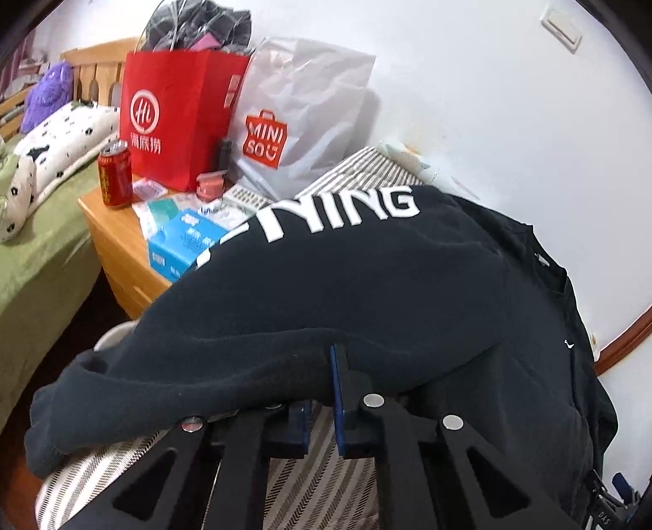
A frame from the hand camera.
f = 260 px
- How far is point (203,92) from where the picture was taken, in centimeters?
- 30.7 cm
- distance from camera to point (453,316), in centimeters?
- 18.1 cm
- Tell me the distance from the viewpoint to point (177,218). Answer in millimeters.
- 309 mm
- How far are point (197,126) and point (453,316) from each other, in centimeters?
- 44.1 cm
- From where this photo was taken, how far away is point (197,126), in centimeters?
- 34.3 cm
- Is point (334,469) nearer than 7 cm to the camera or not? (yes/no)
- No
